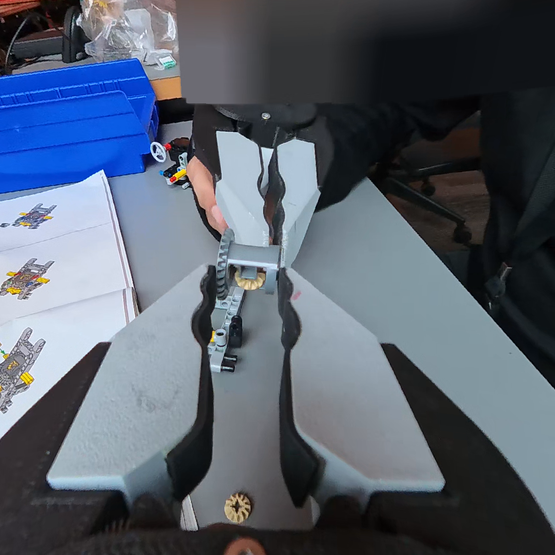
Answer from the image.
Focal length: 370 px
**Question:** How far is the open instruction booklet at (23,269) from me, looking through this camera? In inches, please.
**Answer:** It's roughly 12.9in from the lens.

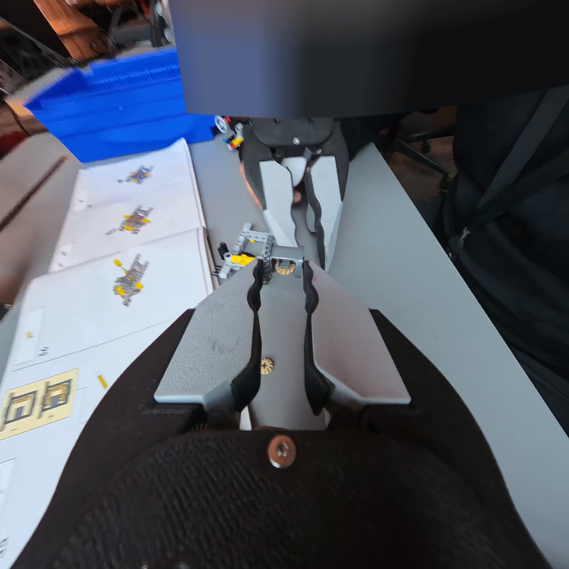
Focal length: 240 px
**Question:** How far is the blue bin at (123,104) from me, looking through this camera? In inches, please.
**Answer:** It's roughly 15.3in from the lens.

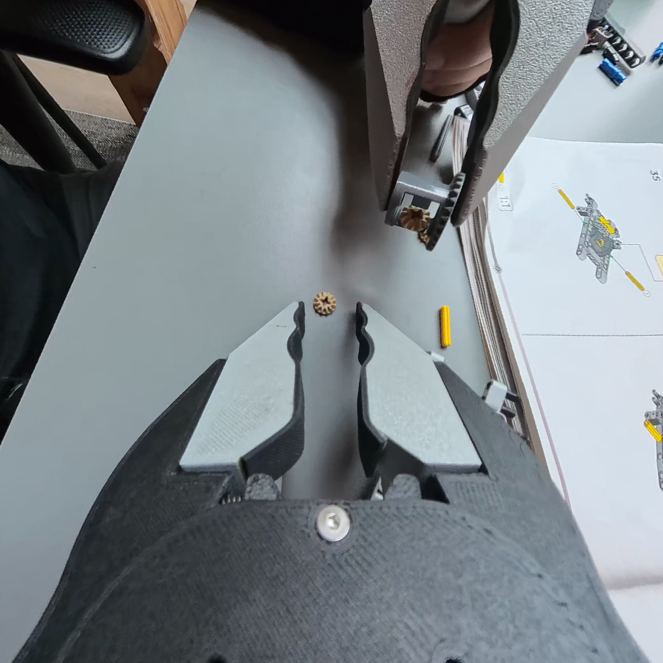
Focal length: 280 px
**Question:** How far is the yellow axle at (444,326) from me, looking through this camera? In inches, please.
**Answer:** It's roughly 6.2in from the lens.

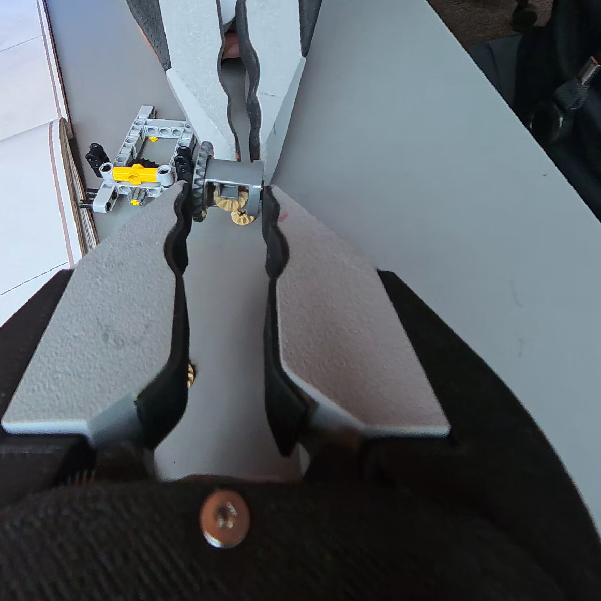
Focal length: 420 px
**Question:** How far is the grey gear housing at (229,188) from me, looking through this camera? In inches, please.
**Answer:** It's roughly 5.6in from the lens.

